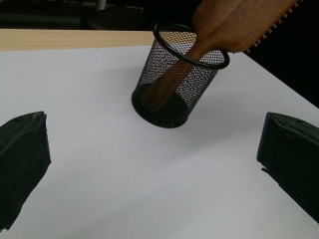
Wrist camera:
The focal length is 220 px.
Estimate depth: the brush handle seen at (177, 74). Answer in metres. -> about 0.226 meters
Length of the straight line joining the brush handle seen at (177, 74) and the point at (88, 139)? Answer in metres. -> about 0.115 meters
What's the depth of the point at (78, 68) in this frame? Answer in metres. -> about 0.299 meters
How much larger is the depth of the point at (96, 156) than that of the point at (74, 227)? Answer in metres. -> about 0.050 meters
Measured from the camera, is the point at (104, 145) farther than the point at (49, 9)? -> no
